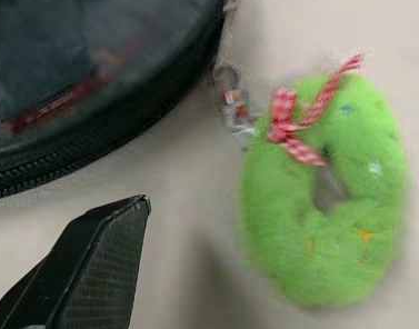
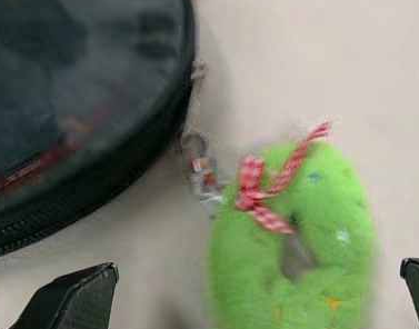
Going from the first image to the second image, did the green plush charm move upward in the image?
No.

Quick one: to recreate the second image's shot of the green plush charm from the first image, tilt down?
No.

